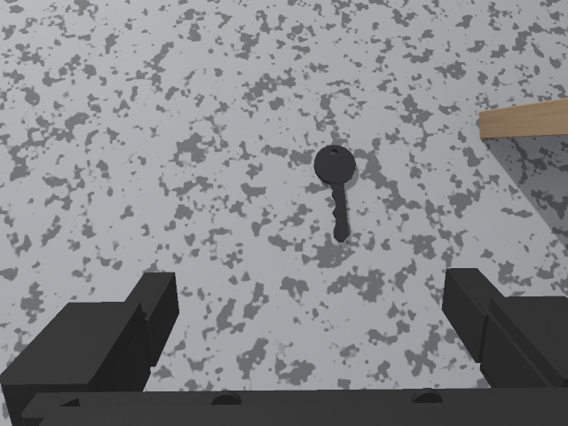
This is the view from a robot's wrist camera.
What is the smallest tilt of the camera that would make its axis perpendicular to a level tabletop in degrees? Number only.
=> 19
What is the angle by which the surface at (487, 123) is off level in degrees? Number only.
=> 90
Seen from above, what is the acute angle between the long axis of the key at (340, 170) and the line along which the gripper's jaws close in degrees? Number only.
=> 83
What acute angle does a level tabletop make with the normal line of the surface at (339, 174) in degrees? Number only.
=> 90
